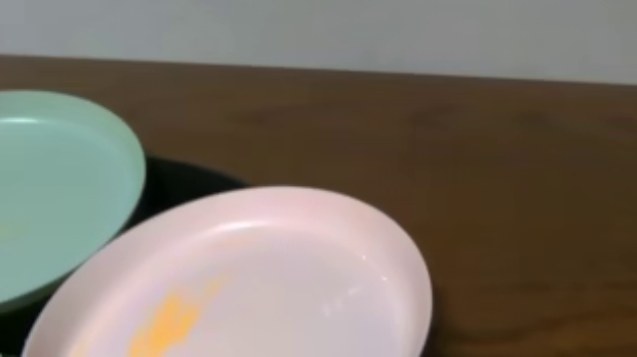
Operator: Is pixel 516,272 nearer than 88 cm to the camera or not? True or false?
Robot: True
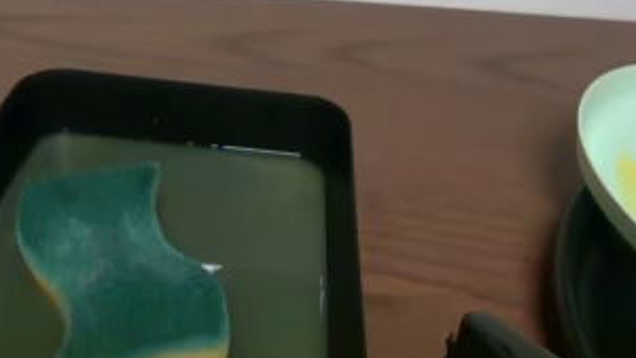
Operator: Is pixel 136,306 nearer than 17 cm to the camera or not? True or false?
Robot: False
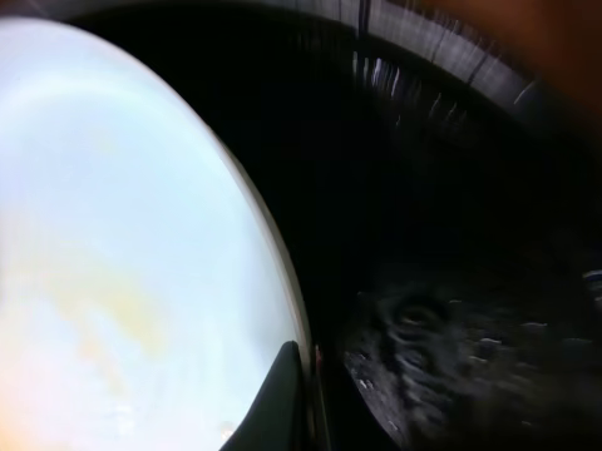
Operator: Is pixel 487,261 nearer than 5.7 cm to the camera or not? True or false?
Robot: False
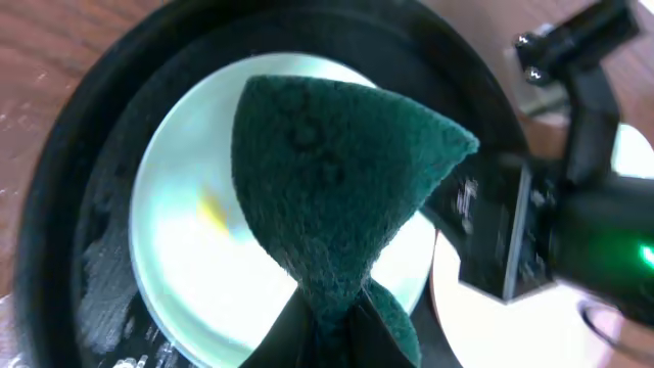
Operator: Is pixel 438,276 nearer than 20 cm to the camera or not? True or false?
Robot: False
